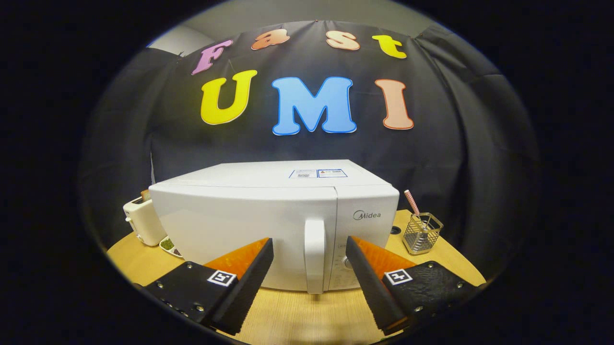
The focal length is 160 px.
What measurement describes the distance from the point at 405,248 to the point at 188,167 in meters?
0.963

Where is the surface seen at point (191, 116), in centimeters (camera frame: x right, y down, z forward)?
(-61.1, -36.3, 55.8)

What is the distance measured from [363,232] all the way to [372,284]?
0.315 ft

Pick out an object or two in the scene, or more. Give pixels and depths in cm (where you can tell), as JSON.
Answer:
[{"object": "microwave handle", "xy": [314, 255], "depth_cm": 14.1}, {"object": "white toaster", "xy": [141, 220]}, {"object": "wooden worktop", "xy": [297, 316]}, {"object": "straw", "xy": [412, 201], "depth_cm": 34.1}, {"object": "wire holder", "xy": [422, 234]}, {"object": "dish", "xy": [168, 246]}]

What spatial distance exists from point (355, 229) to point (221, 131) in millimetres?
684

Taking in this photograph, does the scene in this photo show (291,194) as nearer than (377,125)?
Yes

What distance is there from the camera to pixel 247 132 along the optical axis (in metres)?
0.584

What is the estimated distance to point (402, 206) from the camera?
595mm

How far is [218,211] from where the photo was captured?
0.159 meters

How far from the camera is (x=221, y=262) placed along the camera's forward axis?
87 millimetres

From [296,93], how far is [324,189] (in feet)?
1.847

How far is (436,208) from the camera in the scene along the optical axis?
53.3cm

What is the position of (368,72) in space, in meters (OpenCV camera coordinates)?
(0.246, -0.536, 0.505)

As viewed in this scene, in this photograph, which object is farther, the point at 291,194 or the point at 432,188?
the point at 432,188

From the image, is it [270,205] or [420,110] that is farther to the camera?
[420,110]

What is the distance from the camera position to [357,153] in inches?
22.97

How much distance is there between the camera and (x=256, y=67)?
51.8 cm

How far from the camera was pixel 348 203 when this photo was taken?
0.505 feet
